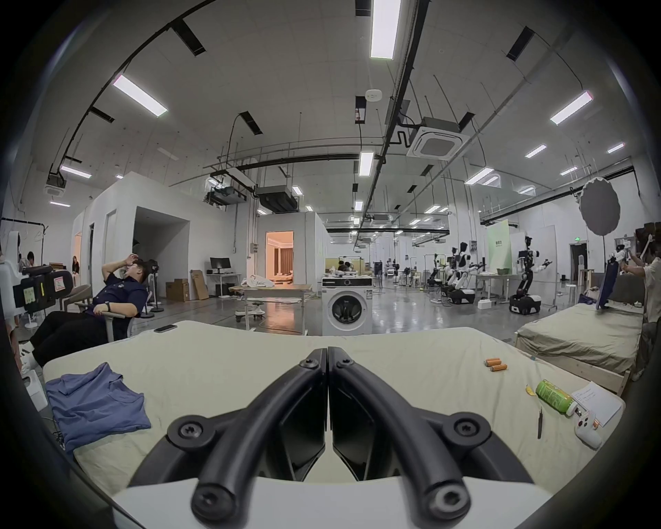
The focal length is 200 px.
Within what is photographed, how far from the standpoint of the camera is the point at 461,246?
170.67 inches

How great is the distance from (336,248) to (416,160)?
17.287 feet

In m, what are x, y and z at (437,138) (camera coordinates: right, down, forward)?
(1.982, -2.348, 2.804)

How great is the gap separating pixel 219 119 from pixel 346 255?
725.4 cm

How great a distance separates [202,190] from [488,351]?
887.1 cm

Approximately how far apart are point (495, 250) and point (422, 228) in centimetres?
443.4

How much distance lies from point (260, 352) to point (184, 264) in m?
5.631

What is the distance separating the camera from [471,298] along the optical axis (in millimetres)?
4038

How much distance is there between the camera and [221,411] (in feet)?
1.261

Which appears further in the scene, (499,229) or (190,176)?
(190,176)

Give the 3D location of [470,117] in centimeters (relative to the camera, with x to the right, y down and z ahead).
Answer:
(414.3, -437.7, 368.2)

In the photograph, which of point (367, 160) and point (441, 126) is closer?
point (441, 126)

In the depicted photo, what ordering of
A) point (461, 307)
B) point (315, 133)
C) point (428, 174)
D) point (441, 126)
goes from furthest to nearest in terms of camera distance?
point (428, 174) → point (315, 133) → point (461, 307) → point (441, 126)

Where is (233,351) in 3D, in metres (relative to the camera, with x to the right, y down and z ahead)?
(-0.461, 0.409, 0.797)

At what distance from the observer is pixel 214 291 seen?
5.800m

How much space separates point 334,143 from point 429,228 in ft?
18.610

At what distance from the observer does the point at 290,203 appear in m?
6.690

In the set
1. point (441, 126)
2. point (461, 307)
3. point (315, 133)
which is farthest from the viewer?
point (315, 133)

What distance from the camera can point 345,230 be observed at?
28.550 feet

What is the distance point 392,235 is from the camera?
8634 millimetres

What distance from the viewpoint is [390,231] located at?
843.4 centimetres

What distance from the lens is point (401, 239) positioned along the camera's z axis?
8553 millimetres
